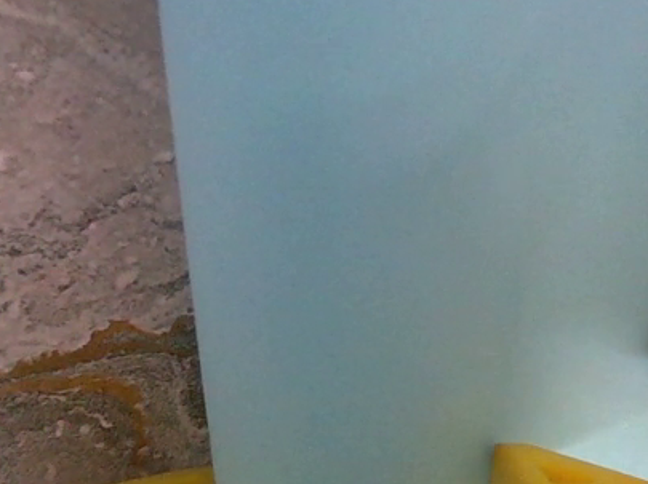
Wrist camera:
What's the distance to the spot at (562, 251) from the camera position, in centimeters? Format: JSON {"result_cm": 8.3}
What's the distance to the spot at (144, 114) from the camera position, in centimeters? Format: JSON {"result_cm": 6.9}
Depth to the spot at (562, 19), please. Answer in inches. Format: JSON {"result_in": 2.8}
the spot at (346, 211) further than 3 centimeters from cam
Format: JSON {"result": true}
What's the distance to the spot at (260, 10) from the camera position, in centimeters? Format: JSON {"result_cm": 6.5}
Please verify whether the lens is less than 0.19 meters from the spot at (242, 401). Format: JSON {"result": true}
